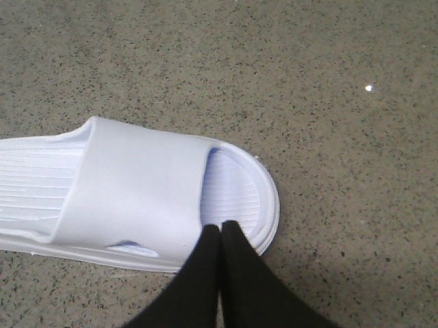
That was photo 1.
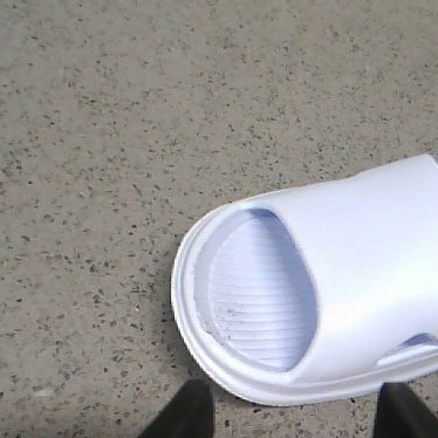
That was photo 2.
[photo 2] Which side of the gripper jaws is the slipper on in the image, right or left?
right
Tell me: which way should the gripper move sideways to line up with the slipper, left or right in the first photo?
left
